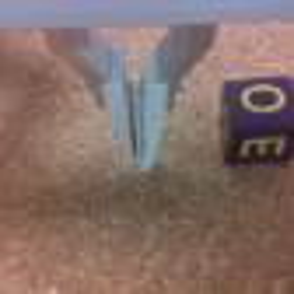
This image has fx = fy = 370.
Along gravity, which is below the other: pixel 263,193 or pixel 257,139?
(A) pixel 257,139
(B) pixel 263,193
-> B
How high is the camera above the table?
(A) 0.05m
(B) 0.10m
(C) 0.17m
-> C
